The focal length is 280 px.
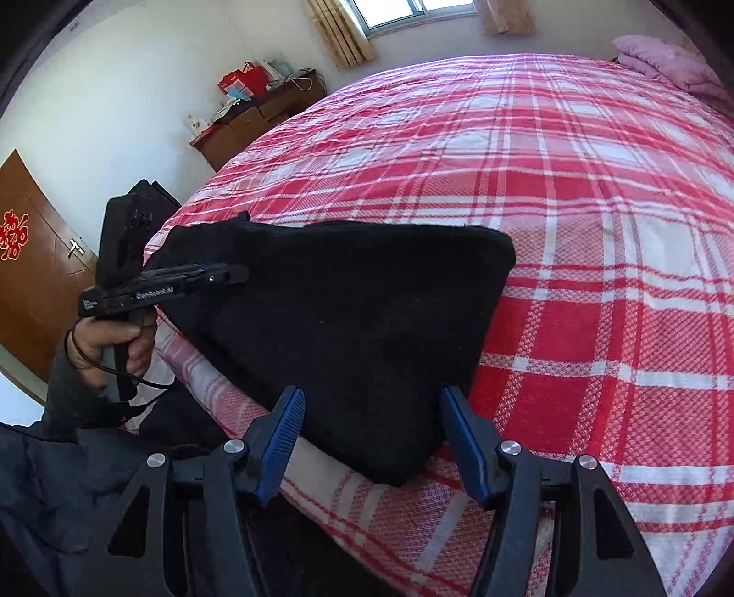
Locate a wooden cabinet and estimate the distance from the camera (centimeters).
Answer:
[257, 123], 163.4 centimeters

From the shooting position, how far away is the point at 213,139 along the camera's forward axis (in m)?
1.632

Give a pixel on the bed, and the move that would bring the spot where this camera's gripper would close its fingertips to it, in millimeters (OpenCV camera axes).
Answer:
[597,275], offset (119, -58, -18)

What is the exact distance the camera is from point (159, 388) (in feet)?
0.992

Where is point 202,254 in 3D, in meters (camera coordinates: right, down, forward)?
(-0.223, -0.083, 0.324)

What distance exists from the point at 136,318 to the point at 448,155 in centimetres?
34.9

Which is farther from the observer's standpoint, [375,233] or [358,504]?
[375,233]

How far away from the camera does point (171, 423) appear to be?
0.237 metres

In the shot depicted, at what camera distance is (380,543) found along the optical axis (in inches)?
3.80

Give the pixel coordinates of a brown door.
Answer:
(32,271)

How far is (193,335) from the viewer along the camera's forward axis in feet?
0.830

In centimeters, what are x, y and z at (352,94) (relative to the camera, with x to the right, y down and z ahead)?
(-5.8, -79.6, 78.2)

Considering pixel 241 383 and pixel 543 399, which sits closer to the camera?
pixel 543 399

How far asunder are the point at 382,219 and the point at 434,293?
111 millimetres

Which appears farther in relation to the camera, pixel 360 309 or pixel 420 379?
pixel 360 309

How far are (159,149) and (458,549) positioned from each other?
266.1 cm

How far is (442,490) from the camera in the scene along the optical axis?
0.322 feet

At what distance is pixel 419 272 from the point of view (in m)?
0.150

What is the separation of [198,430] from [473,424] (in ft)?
0.796

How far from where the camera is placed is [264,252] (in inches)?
9.40
